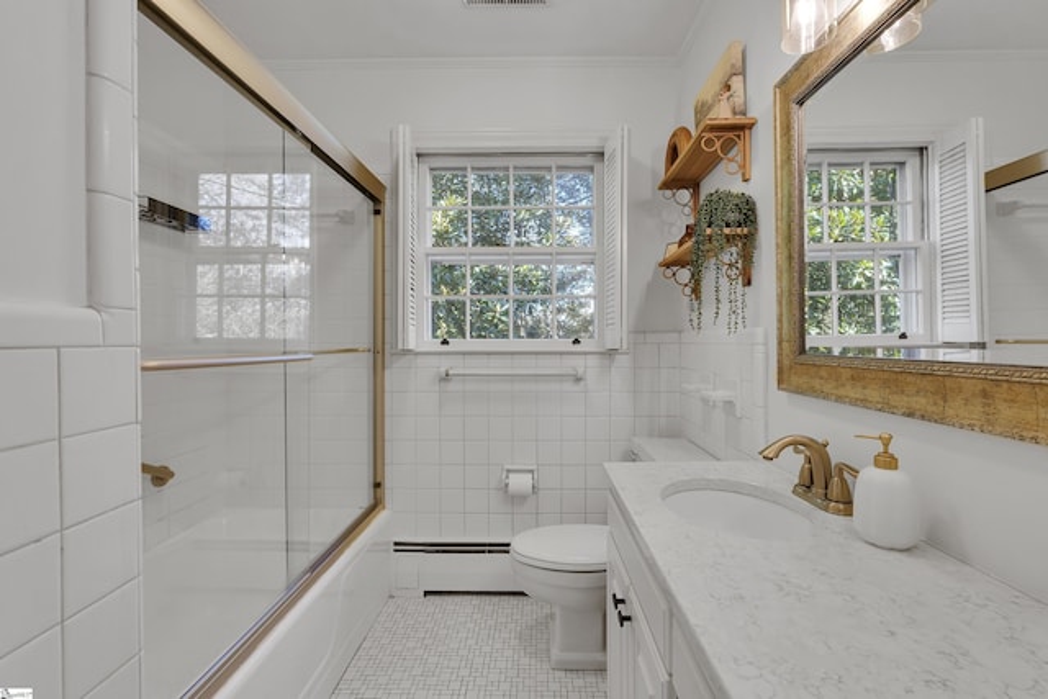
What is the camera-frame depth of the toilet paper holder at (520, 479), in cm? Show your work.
Opposite edges: (503, 481), (537, 481)
Actual size across the line of sight ≈ 16.8 cm
Size in the image = 537 − 503 = 34 px
Focal length ≈ 480 px
Depth = focal length × actual size / size in the image = 480 × 16.8 / 34 = 237.2 cm
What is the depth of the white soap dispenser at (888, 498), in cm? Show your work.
Opposite edges: (888, 433), (887, 549)
Actual size across the line of sight ≈ 20.4 cm
Size in the image = √((888 − 887)² + (549 − 433)²) = 116 px
Depth = focal length × actual size / size in the image = 480 × 20.4 / 116 = 84.4 cm
